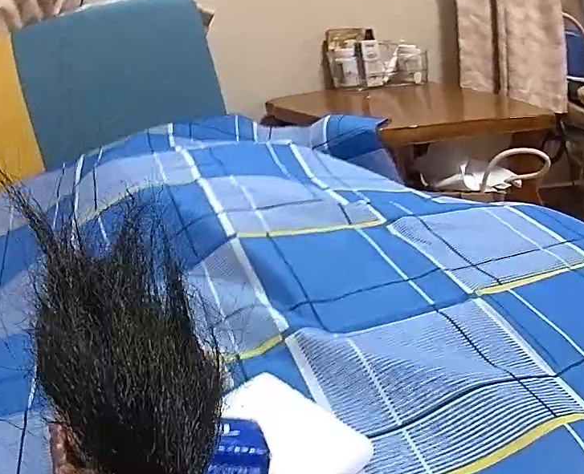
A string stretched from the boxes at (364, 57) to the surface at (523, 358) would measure 1143 mm.
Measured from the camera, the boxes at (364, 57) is 1314 mm away.
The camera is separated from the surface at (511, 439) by 265 mm.
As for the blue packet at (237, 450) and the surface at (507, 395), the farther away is the surface at (507, 395).
